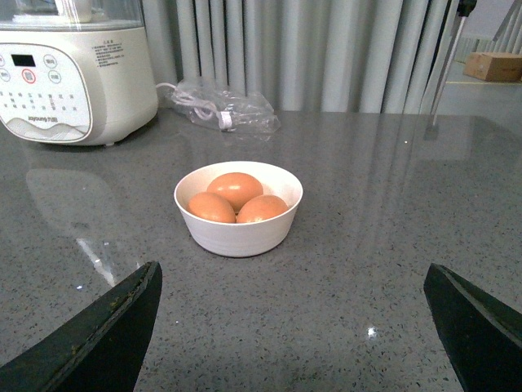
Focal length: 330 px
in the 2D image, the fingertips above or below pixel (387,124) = Below
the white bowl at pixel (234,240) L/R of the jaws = Left
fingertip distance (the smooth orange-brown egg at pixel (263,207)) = 183 millimeters
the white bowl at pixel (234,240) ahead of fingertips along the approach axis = 142 millimeters
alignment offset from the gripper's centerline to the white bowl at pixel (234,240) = Left 31 millimeters and down 96 millimeters
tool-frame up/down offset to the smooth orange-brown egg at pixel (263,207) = Down 78 millimeters
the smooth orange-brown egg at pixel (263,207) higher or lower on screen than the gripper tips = Higher
